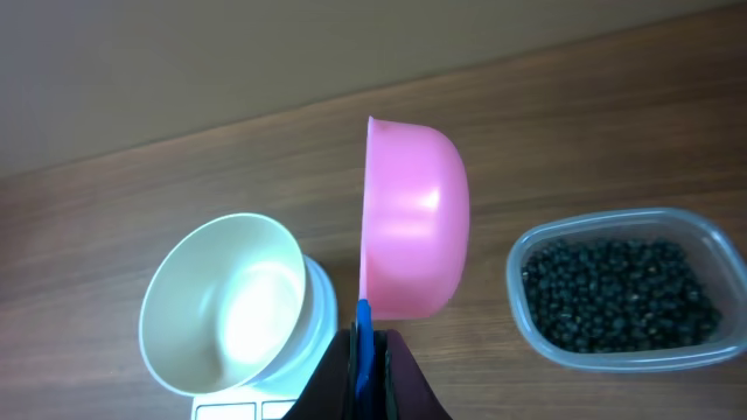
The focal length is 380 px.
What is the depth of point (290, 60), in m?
0.516
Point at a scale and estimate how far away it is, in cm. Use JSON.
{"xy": [260, 400], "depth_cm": 36.4}
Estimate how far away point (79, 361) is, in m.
0.472
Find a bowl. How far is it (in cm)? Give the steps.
Location: (675, 225)
Edges: (626, 210), (626, 371)
Size in the image = 371 - 210 = 161 px
True size ~ 12.5 cm
Distance from the camera = focal length * true size / size in the image = 380 * 12.5 / 161 = 29.5 cm
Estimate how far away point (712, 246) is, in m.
0.285
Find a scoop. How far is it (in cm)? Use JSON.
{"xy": [424, 217], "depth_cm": 9.7}
